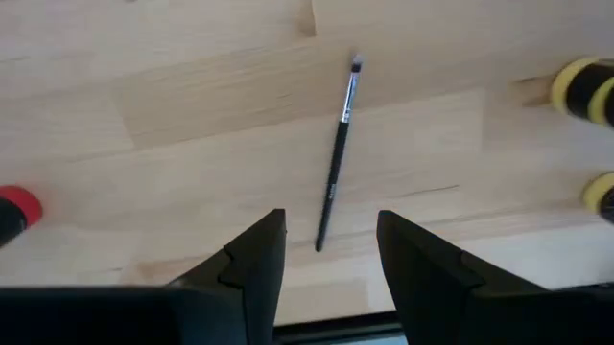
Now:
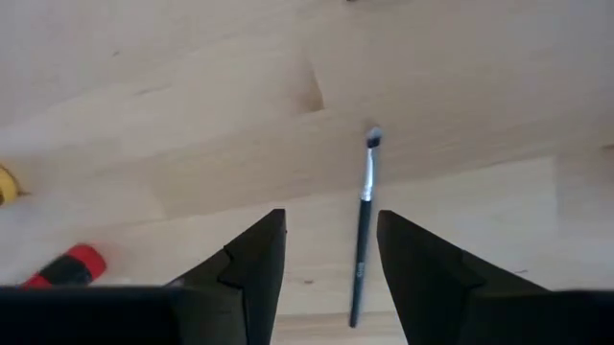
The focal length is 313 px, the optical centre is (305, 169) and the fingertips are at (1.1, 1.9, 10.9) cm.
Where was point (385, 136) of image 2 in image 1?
[365, 63]
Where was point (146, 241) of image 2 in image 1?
[101, 179]
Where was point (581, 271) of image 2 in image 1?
[493, 186]
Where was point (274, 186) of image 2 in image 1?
[257, 112]
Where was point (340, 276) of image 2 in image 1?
[309, 201]
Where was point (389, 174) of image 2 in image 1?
[364, 99]
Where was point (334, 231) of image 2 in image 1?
[310, 156]
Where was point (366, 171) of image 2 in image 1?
[346, 95]
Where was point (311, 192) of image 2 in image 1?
[292, 117]
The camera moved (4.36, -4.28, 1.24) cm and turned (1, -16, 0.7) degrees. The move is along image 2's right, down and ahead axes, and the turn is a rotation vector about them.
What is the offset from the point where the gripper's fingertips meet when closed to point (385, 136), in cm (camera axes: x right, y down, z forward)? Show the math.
Match in image 1: (365, 63)
Lens distortion: small
Corrected for the turn = (365, 63) rotated by (-1, 16, -0.7) degrees = (461, 58)
Shift in y = 58 - 136 = -78 px
Pixels from centre = 58 - 169 = -111 px
Depth = (focal length * move down - pixels from centre * move ahead) / shift = (313 * (-4.28) - (-111) * 1.24) / (-78) = (-1339.64 - (-137.64)) / (-78) = -1202 / (-78) = 15.4 cm
Right of the camera = (x - centre x) * depth / focal length = (385 - 305) * 15.4 / 313 = 3.9 cm
Down from the camera = (y - centre y) * depth / focal length = (136 - 169) * 15.4 / 313 = -1.6 cm
Offset = (right, down, depth) - fingertips = (3.9, -1.6, 15.4) - (1.1, 1.9, 10.9) = (2.8, -3.5, 4.5) cm
Is that point where the fingertips would close? no
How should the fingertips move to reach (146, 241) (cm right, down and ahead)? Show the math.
Match in image 1: (101, 179)
Lens distortion: small
Corrected for the turn = (101, 179) rotated by (-1, 16, -0.7) degrees = (209, 185)
Shift in x = 209 - 146 = 63 px
Pixels from centre = 209 - 305 = -96 px
Depth = (focal length * move right - pixels from centre * move ahead) / shift = (313 * 4.36 - (-96) * 1.24) / 63 = (1364.68 - (-119.04)) / 63 = 1483.72 / 63 = 23.6 cm
Right of the camera ~ -12.2 cm
Down from the camera ~ 5.5 cm
Offset = (right, down, depth) - fingertips = (-12.2, 5.5, 23.6) - (1.1, 1.9, 10.9) = (-13.3, 3.6, 12.7) cm
Is that point where the fingertips would close? no
